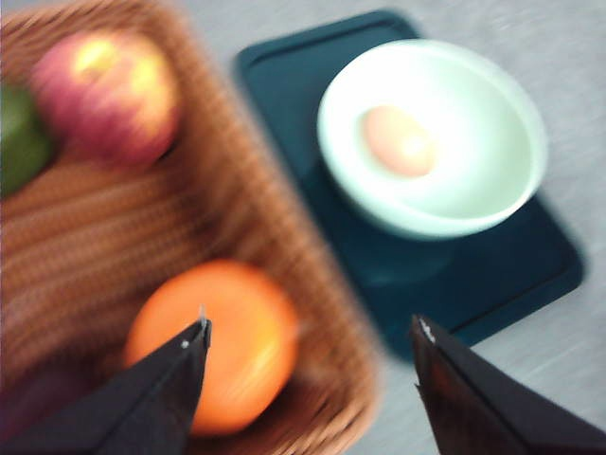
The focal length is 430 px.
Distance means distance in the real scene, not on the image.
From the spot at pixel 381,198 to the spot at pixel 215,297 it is 11cm.
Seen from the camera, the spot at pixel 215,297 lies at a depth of 20cm.
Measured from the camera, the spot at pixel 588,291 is 31cm away.
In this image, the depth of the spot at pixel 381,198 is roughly 24cm.
